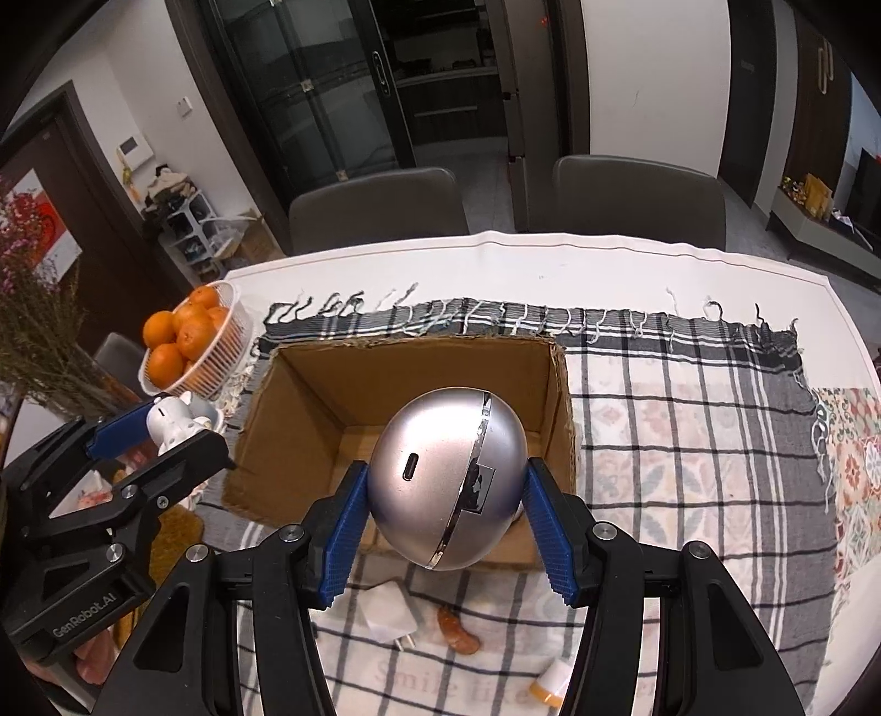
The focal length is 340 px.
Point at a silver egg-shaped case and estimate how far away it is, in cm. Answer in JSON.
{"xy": [446, 477], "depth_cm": 9.7}
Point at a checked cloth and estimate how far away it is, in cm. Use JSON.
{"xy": [689, 441], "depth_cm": 29.7}
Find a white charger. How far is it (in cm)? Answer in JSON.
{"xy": [389, 612], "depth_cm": 25.0}
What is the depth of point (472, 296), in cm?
46.9
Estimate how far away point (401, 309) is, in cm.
48.2
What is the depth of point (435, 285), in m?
0.50
